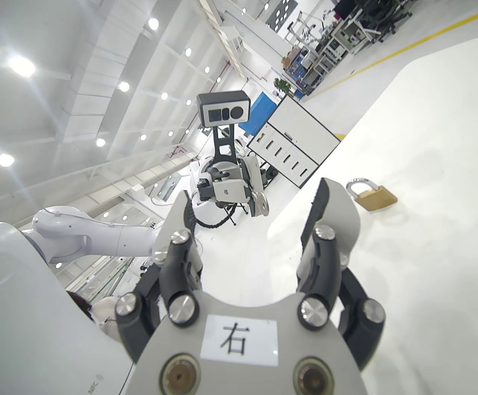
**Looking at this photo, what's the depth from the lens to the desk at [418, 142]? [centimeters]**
About 26 centimeters.

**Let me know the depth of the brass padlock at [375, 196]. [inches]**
About 10 inches.

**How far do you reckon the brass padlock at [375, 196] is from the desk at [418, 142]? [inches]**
About 5 inches.

